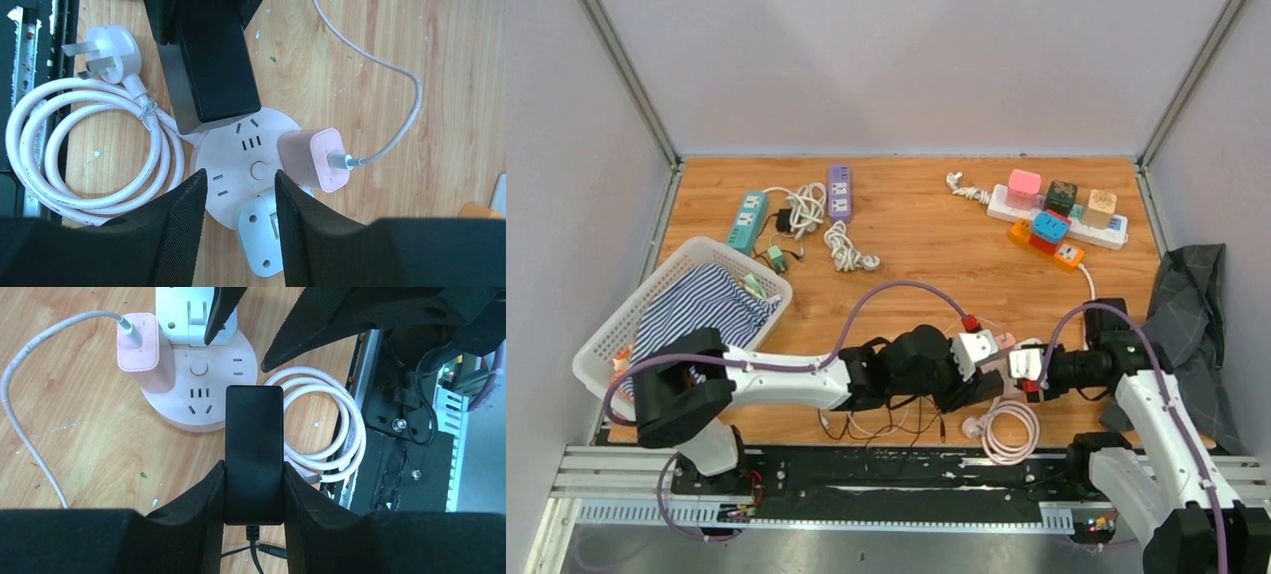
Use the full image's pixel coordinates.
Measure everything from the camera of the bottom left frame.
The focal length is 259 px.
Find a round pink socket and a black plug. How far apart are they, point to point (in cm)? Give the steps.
Round pink socket: pixel (199, 400), depth ≈ 21.2 cm
Black plug: pixel (254, 436), depth ≈ 12.7 cm
Gap in the image plane ≈ 5.4 cm
Depth gap = 21.2 − 12.7 = 8.5 cm
Distance = √(gap in the image plane² + depth gap²) = √(5.4² + 8.5²) = 10.1 cm
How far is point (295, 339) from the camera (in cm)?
14.8
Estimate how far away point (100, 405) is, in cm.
22.8
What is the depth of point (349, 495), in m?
0.25
